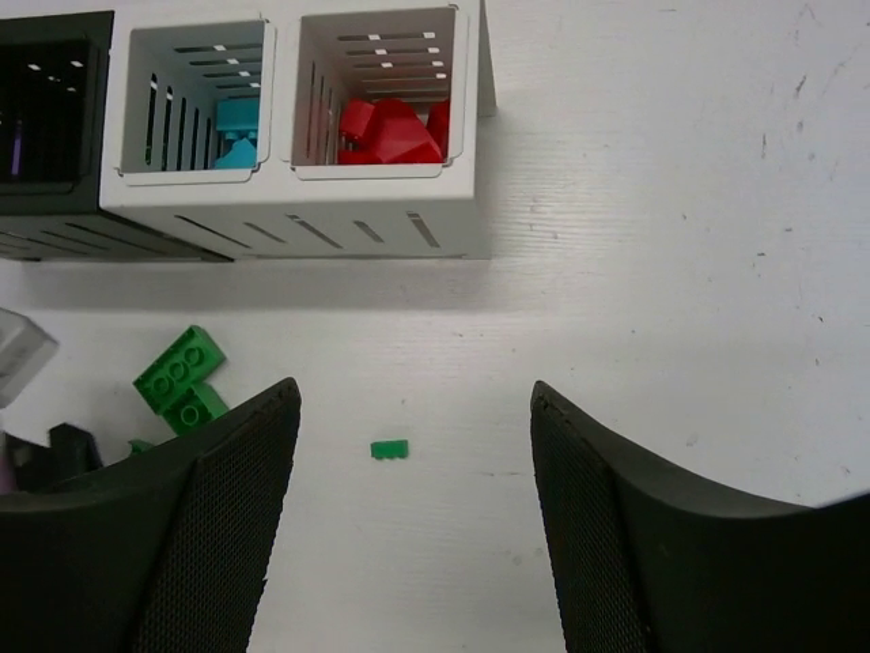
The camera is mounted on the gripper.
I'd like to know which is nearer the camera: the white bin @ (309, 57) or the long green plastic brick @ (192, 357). white bin
